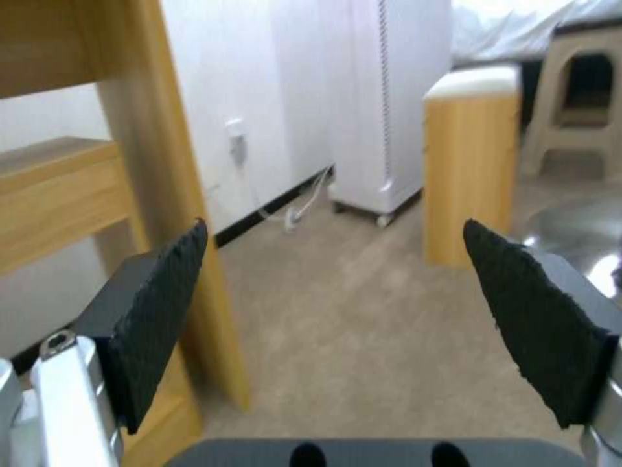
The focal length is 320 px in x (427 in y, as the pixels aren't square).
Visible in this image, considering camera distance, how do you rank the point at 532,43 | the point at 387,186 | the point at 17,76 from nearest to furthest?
the point at 17,76 → the point at 387,186 → the point at 532,43

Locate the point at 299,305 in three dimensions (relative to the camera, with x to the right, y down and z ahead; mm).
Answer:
(-41, 174, 1006)

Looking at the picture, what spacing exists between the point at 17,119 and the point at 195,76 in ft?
1.890

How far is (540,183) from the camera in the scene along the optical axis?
4.614 feet

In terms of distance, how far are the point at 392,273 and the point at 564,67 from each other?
1144mm

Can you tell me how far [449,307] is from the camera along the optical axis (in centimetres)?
89.3

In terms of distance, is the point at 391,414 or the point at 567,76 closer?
the point at 391,414

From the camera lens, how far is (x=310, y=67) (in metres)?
1.716

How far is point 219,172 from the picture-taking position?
4.605 feet

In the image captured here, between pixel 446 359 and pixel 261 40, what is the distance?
4.216 feet

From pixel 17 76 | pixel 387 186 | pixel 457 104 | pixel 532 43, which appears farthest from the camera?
pixel 532 43

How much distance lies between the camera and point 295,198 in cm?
174.9

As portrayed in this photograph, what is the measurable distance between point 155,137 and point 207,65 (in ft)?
2.734

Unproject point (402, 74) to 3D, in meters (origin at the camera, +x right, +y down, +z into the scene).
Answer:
(0.347, -0.452, 1.199)

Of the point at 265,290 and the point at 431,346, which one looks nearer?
the point at 431,346

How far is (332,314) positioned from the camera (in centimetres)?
94.9

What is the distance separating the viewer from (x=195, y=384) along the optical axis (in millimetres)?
806

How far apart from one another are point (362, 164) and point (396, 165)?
134 mm

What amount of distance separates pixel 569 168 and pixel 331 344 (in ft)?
4.596

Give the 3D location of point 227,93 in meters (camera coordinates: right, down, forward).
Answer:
(-0.371, -0.458, 1.382)

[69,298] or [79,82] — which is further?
[69,298]

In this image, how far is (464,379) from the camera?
0.710 m

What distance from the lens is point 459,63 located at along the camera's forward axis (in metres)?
2.169
